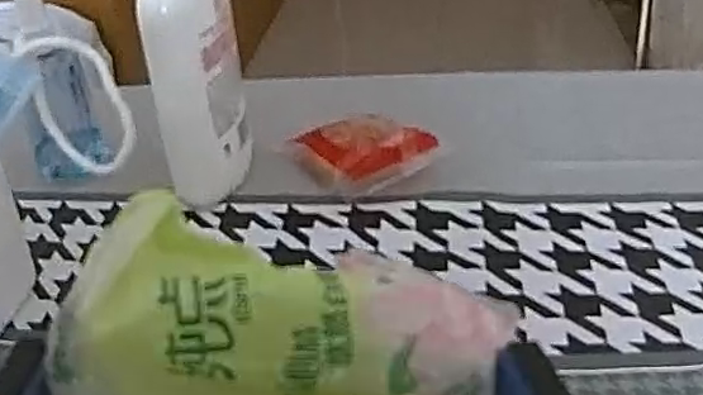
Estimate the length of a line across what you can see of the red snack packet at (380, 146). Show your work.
Actual span ≈ 7.2 cm
Edges: (307, 171), (428, 131)
Apparent span = √((428 − 307)² + (171 − 131)²) = 127 px
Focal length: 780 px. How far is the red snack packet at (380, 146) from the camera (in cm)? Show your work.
Distance from the camera = focal length × actual span ÷ apparent span = 780 × 7.2 ÷ 127 = 44.2 cm
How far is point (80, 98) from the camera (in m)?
0.48
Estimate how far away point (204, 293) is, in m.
0.10
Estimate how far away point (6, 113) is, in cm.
19.0
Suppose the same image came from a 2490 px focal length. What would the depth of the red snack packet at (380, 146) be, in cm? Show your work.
Distance from the camera = focal length × actual span ÷ apparent span = 2490 × 7.2 ÷ 127 = 141.2 cm
